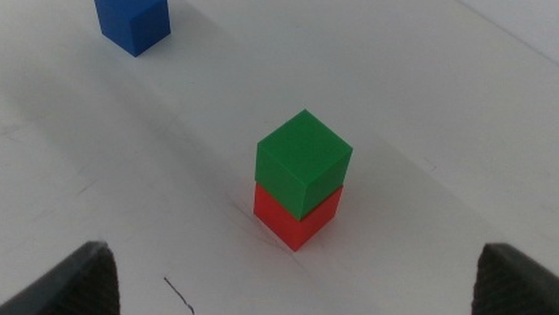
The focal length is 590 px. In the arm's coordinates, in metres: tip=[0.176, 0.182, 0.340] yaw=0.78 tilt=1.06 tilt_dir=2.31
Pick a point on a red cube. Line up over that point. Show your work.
Red cube: at (298, 220)
Spot straight below the gripper: below the picture
Offset right in the picture ~ 0.035 m
Offset up in the picture ~ 0.181 m
Picture right, in the arm's axes = (cos(yaw), sin(yaw)) = (cos(0.78), sin(0.78)) = (0.711, 0.703)
Picture up, in the arm's axes = (-sin(yaw), cos(yaw)) = (-0.703, 0.711)
Move = offset right * picture right + offset up * picture up = 0.035 * (0.711, 0.703) + 0.181 * (-0.703, 0.711) = (-0.102, 0.153) m
New position = tip + move = (0.176, 0.182) + (-0.102, 0.153) = (0.074, 0.335) m
Distance to move = sqrt((-0.102)**2 + 0.153**2) = 0.184 m
Already lined up (within 0.02 m)? 0.184 >= 0.02, so no
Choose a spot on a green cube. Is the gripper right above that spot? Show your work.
Green cube: at (303, 160)
Spot straight below the gripper: below the picture
Offset right in the picture ~ 0.033 m
Offset up in the picture ~ 0.195 m
Picture right, in the arm's axes = (cos(yaw), sin(yaw)) = (cos(0.78), sin(0.78)) = (0.711, 0.703)
Picture up, in the arm's axes = (-sin(yaw), cos(yaw)) = (-0.703, 0.711)
Move = offset right * picture right + offset up * picture up = 0.033 * (0.711, 0.703) + 0.195 * (-0.703, 0.711) = (-0.114, 0.162) m
New position = tip + move = (0.176, 0.182) + (-0.114, 0.162) = (0.062, 0.344) m
Distance to move = sqrt((-0.114)**2 + 0.162**2) = 0.198 m
Lined up (within 0.02 m)? 0.198 >= 0.02, so no
